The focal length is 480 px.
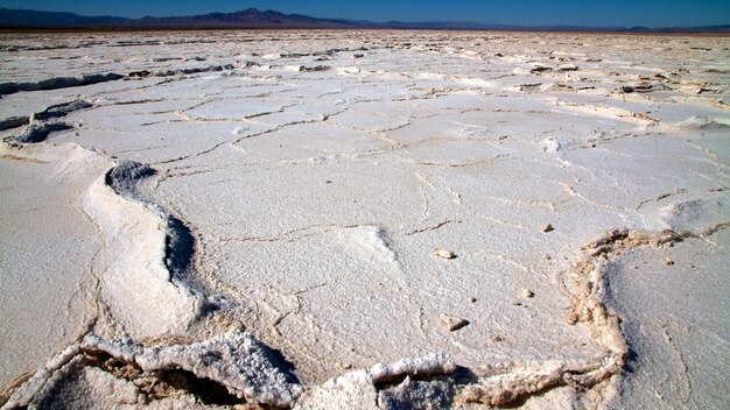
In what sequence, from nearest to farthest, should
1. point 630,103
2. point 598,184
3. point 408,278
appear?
point 408,278
point 598,184
point 630,103

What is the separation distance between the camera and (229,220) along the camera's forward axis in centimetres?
181

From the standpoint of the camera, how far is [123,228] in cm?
175

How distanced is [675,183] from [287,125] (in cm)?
240

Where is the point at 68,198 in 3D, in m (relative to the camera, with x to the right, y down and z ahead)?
(-1.26, -0.03, 2.05)

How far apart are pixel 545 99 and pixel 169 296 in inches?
173

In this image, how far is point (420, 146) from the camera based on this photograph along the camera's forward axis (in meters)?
2.96

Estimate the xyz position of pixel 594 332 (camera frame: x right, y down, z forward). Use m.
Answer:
(0.56, 0.31, 1.17)

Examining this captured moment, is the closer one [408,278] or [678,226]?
[408,278]

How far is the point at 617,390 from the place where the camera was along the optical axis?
3.21 feet

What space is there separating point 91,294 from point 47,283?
0.17 m

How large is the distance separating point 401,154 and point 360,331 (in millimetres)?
1706

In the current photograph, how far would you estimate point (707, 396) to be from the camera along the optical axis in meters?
0.98

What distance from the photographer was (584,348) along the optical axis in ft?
3.66

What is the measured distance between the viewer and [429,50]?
1305 centimetres

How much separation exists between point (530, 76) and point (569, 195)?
208 inches

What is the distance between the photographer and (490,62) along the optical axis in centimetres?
928

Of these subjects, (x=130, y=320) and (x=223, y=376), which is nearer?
(x=223, y=376)

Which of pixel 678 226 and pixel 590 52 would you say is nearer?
pixel 678 226

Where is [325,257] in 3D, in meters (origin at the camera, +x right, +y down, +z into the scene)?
(-0.13, 0.17, 1.55)

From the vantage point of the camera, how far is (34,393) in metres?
0.93

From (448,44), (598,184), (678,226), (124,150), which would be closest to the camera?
(678,226)

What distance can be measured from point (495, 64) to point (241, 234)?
8044 mm
